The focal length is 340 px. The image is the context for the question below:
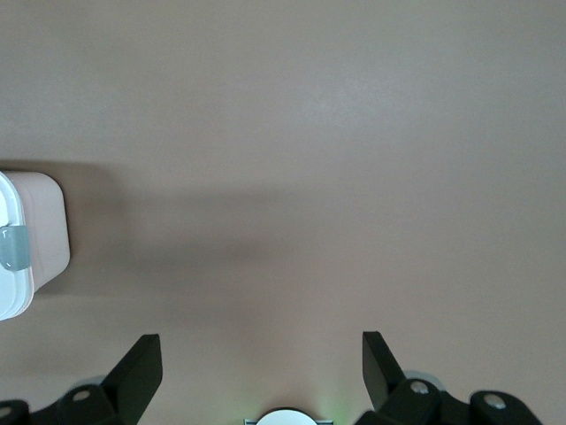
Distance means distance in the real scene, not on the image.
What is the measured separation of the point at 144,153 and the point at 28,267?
0.251 meters

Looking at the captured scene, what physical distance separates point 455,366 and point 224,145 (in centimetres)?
61.8

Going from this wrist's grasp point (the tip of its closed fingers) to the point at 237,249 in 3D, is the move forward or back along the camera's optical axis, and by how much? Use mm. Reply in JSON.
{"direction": "forward", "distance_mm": 476}

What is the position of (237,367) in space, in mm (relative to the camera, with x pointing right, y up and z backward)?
(-97, -312, -694)

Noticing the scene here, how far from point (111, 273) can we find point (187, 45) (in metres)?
0.441

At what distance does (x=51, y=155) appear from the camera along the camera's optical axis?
61.3 centimetres

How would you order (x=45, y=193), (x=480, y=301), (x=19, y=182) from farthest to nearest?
(x=480, y=301) → (x=45, y=193) → (x=19, y=182)

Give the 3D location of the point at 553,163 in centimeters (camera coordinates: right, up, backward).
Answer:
(46.3, 8.7, -58.6)

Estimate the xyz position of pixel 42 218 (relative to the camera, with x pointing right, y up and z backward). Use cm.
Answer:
(-39.3, -0.7, -54.8)

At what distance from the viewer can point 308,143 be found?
0.594 meters

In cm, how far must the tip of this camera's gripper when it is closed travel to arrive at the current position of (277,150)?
46.6

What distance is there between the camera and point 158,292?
2.183 feet

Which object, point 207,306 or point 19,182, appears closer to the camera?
point 19,182

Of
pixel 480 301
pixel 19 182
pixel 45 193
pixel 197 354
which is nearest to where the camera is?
pixel 19 182

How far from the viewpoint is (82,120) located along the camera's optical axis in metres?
0.598

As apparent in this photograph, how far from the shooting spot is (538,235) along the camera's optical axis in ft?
2.013

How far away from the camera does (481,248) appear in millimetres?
623

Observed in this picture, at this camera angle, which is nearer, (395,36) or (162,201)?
(395,36)

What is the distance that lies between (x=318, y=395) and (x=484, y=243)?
0.441 m

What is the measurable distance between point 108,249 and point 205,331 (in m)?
0.247

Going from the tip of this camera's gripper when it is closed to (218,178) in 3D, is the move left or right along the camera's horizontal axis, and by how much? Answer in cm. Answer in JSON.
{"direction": "left", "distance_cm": 10.8}

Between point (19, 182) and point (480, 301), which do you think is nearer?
point (19, 182)

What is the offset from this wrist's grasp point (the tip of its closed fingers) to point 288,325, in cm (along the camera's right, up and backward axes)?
(1.8, -15.8, -50.6)

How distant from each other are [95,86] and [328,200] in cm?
45.0

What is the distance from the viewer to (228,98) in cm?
58.2

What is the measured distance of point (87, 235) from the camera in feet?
2.116

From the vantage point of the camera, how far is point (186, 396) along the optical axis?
28.11 inches
